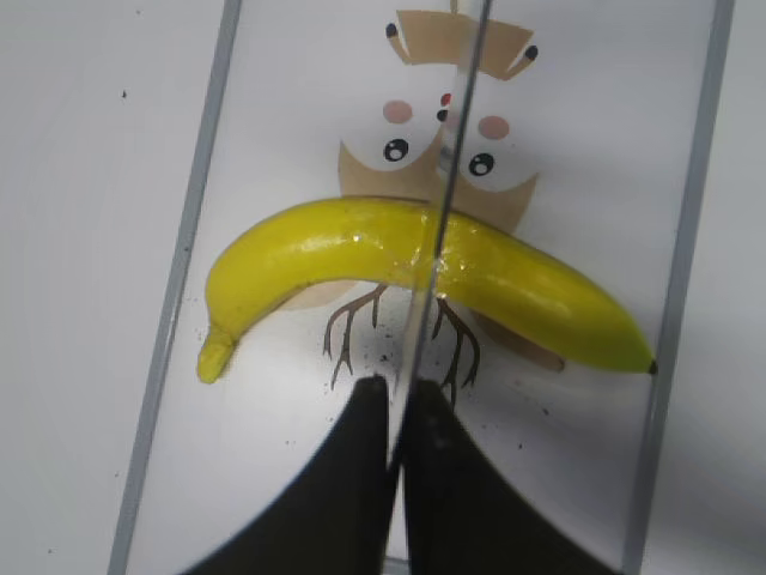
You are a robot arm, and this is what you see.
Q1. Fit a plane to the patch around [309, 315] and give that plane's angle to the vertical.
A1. 89°.

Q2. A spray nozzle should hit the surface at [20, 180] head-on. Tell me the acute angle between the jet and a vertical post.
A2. 0°.

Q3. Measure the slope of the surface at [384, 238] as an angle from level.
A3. 5°.

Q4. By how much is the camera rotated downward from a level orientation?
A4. 85°.

